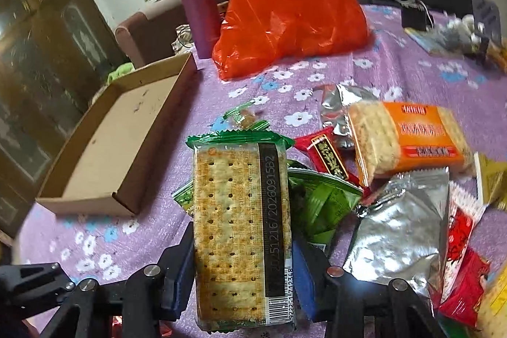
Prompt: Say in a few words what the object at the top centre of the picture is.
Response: a red plastic bag

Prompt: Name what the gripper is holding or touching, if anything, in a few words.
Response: a pack of crackers

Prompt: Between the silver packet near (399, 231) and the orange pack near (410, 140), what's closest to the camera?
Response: The silver packet sits closer.

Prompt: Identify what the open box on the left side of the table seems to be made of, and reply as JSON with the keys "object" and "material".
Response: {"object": "open box", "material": "cardboard"}

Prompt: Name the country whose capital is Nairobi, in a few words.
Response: Kenya

